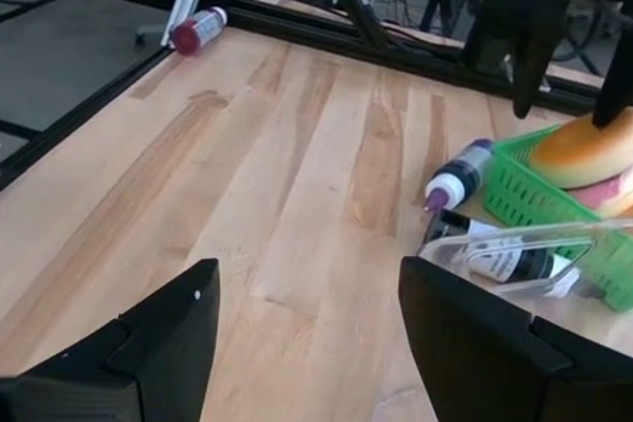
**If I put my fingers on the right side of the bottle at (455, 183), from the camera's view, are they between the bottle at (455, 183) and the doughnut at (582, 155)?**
yes

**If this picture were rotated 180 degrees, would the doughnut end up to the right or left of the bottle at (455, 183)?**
left

